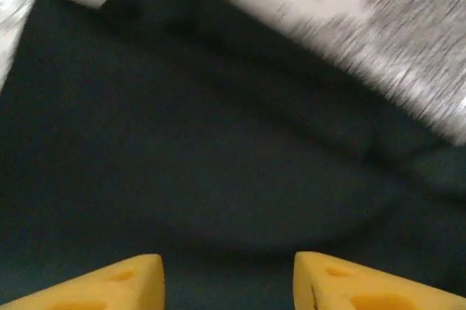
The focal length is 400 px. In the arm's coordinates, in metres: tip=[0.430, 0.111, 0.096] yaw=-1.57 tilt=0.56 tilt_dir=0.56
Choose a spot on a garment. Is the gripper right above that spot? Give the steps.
Garment: pixel (164, 126)
Spot straight below the gripper: (286, 209)
Gap right in the image ≈ -0.057 m
Gap up in the image ≈ 0.037 m
Image right, in the arm's axes = (cos(yaw), sin(yaw)) = (cos(-1.57), sin(-1.57)) = (0.001, -1.000)
Image up, in the arm's axes = (-sin(yaw), cos(yaw)) = (1.000, 0.001)
Move = gap right × image right + gap up × image up = -0.057 × (0.001, -1.000) + 0.037 × (1.000, 0.001) = (0.037, 0.057) m
New position = tip + move = (0.430, 0.111) + (0.037, 0.057) = (0.467, 0.168) m
Distance to move = √(0.037² + 0.057²) = 0.068 m
Lined up (within 0.02 m)? 0.068 ≥ 0.02, so no
